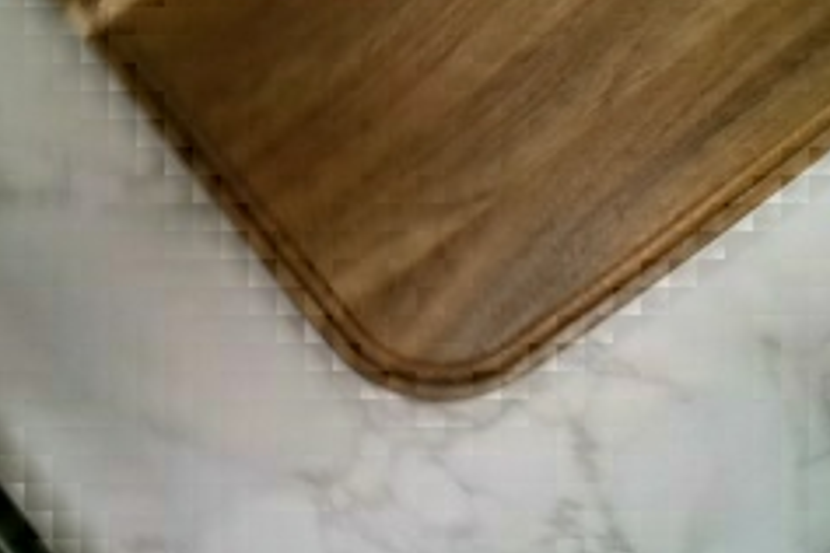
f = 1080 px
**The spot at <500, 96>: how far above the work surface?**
Around 1.6 centimeters.

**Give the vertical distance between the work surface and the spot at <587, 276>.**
Around 1.6 centimeters.

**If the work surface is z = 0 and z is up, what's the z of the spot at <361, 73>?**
Around 1.6 centimeters.

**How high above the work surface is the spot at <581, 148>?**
Around 1.6 centimeters.

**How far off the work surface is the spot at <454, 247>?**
Around 1.6 centimeters.

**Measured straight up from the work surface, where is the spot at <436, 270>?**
Around 1.6 centimeters.

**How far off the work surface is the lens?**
Around 45.2 centimeters.

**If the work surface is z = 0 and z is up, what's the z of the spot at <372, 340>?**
Around 1.5 centimeters.

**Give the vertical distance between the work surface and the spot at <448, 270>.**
Around 1.6 centimeters.

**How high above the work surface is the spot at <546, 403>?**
Around 0.0 centimeters.

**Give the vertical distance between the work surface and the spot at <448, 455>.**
Around 0.0 centimeters.

